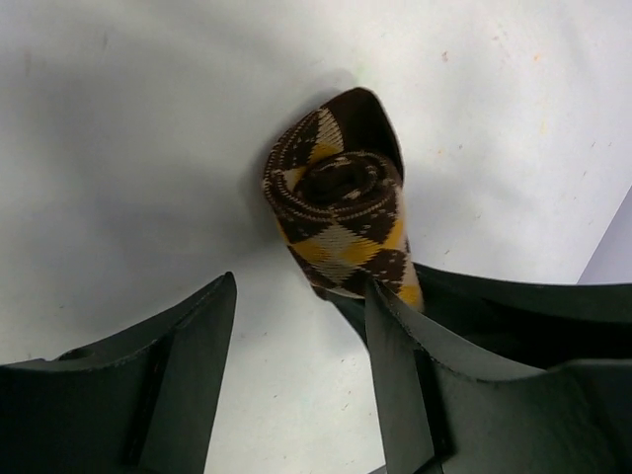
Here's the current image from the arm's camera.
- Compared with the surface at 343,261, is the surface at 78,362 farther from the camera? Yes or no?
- no
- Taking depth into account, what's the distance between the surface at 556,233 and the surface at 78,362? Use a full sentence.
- The direct distance between the surface at 556,233 and the surface at 78,362 works out to 0.526 meters.
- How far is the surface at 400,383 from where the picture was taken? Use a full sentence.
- From the viewpoint of this photo, the surface at 400,383 is 0.091 meters away.
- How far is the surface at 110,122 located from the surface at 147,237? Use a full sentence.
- Measured in 3D, the distance from the surface at 110,122 to the surface at 147,237 is 0.043 meters.
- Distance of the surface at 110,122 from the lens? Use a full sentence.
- From where the picture was taken, the surface at 110,122 is about 0.120 meters away.
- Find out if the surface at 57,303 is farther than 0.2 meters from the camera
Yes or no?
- no
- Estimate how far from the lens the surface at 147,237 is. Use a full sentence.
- The image puts the surface at 147,237 at a depth of 0.144 meters.
